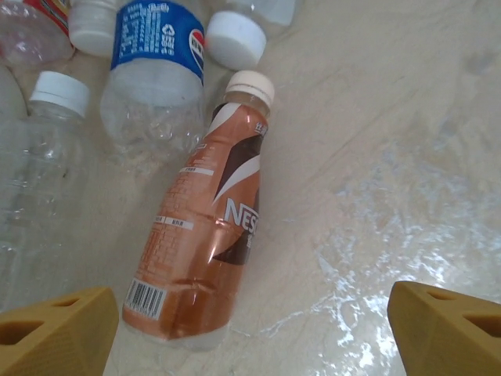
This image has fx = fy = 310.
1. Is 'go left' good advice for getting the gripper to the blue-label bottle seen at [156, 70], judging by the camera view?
yes
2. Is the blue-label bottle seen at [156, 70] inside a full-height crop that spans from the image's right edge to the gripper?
no
